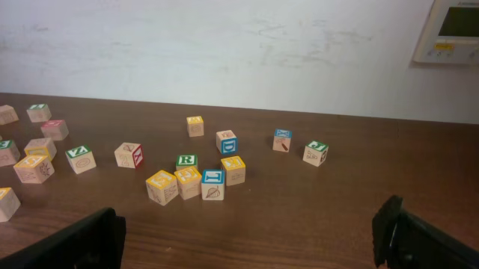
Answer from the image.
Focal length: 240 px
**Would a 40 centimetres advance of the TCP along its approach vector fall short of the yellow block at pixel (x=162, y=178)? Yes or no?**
no

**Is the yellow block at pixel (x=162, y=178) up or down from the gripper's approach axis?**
To aim directly at the yellow block at pixel (x=162, y=178), the end effector must shift, in its own frame, down.

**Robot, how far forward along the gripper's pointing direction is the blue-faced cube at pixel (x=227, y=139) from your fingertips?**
About 32.2 centimetres along the axis.

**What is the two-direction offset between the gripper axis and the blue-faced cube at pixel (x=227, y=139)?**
Move the gripper 2.1 centimetres to the left and 11.9 centimetres down.

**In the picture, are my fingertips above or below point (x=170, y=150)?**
The fingertips appear below point (x=170, y=150) in the picture.

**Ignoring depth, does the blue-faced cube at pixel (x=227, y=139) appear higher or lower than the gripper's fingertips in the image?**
The blue-faced cube at pixel (x=227, y=139) is higher in the image.

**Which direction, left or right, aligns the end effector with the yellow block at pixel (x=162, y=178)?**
Easy: left.

